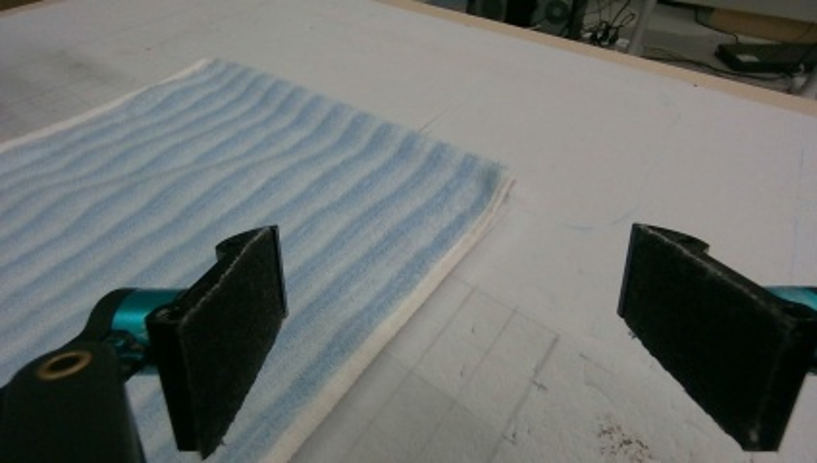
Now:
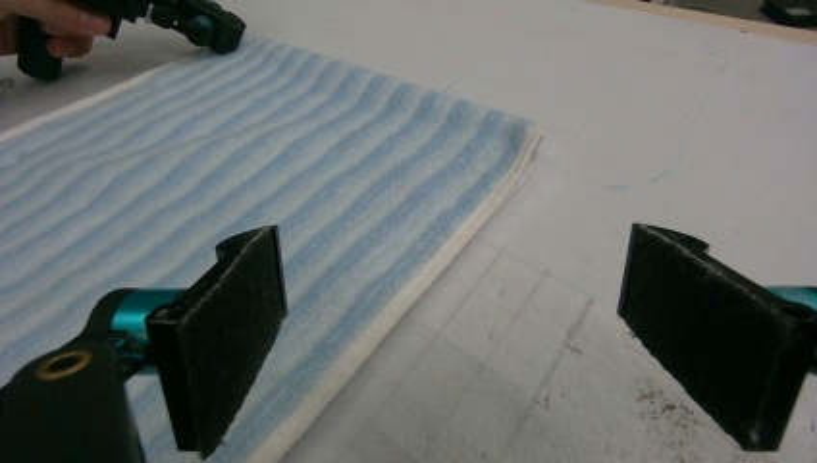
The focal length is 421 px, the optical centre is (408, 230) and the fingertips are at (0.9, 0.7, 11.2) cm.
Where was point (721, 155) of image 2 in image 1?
[676, 200]
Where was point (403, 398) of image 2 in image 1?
[378, 434]
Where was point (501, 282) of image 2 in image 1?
[473, 320]
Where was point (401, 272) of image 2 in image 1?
[378, 309]
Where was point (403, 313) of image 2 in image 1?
[380, 349]
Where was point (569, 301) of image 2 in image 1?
[536, 339]
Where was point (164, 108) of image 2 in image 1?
[144, 136]
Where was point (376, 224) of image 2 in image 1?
[355, 261]
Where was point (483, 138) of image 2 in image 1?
[460, 180]
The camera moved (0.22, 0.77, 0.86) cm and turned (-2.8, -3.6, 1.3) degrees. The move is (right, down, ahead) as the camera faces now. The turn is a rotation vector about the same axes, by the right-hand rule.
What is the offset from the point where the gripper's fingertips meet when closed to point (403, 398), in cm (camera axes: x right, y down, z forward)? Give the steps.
Same point in image 1: (378, 434)
Lens distortion: small, but the shift is too small to rely on once the turn is undone
Depth by eye ~ 13.9 cm
Right of the camera = (x - centre x) * depth / focal length = (403 - 408) * 13.9 / 421 = -0.2 cm
Down from the camera = (y - centre y) * depth / focal length = (398 - 230) * 13.9 / 421 = 5.5 cm
From the fingertips = (right, down, depth) - fingertips = (-0.2, 5.5, 13.9) - (0.9, 0.7, 11.2) = (-1.1, 4.8, 2.7) cm
Would the fingertips close on that exact spot? no
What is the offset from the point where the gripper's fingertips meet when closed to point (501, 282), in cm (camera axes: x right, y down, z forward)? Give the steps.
Same point in image 1: (473, 320)
Lens distortion: small
Without the rotation = (473, 320) rotated by (2.8, 3.6, -1.3) degrees = (501, 298)
Disparity in y = 298 - 282 = 16 px
Pixels from centre = 298 - 230 = 68 px
Depth = (focal length * move down - pixels from centre * move ahead) / disparity = (421 * 0.77 - 68 * 0.86) / 16 = (324.17 - 58.48) / 16 = 265.69 / 16 = 16.6 cm
Right of the camera = (x - centre x) * depth / focal length = (501 - 408) * 16.6 / 421 = 3.7 cm
Down from the camera = (y - centre y) * depth / focal length = (282 - 230) * 16.6 / 421 = 2.1 cm
From the fingertips = (right, down, depth) - fingertips = (3.7, 2.1, 16.6) - (0.9, 0.7, 11.2) = (2.8, 1.4, 5.4) cm
Would the fingertips close on that exact spot? no
